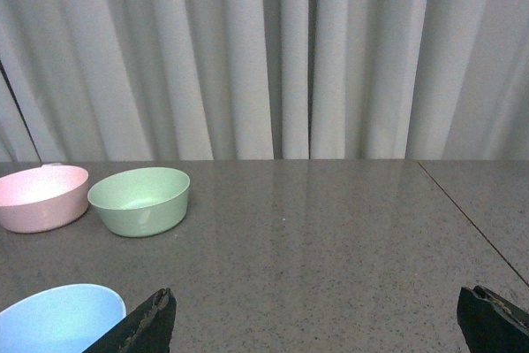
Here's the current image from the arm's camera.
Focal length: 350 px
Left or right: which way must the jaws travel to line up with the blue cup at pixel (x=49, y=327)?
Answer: Left.
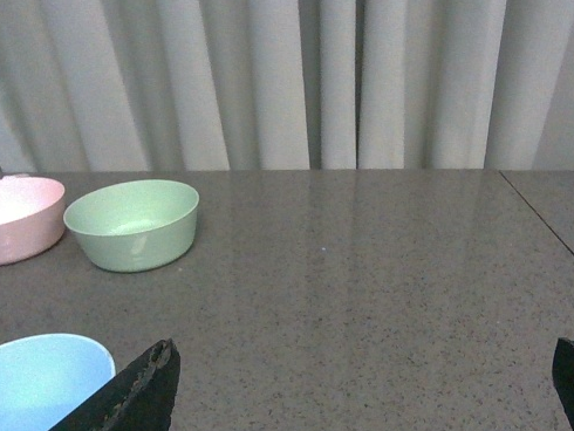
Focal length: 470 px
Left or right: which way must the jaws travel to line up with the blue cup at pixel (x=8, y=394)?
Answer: Left.
